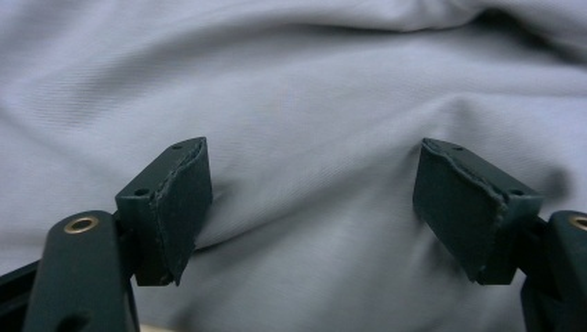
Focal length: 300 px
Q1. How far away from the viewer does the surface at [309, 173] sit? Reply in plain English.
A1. 111 millimetres or so.

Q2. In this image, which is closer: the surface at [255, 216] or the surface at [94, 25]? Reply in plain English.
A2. It's the surface at [255, 216].

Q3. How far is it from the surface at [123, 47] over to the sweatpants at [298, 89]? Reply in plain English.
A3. Looks like 76 millimetres.

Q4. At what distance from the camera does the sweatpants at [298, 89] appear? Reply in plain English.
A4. I'd say 128 millimetres.

